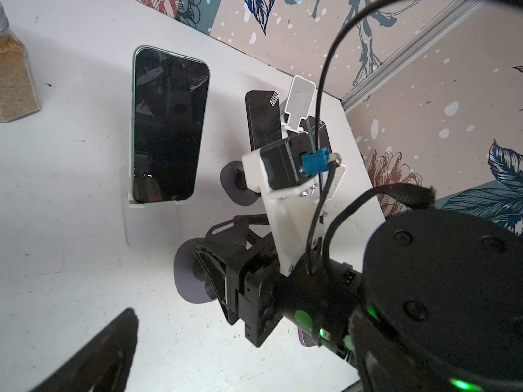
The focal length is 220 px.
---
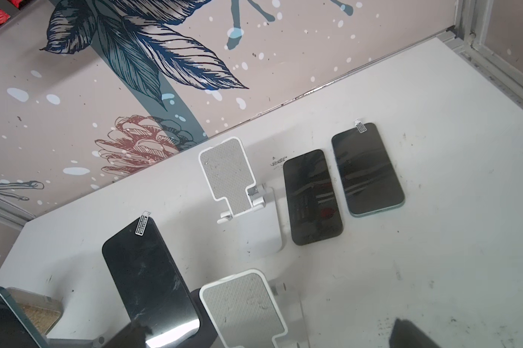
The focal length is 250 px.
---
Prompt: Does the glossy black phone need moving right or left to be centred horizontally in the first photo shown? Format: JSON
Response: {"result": "right"}

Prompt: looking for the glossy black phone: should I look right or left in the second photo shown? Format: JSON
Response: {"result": "right"}

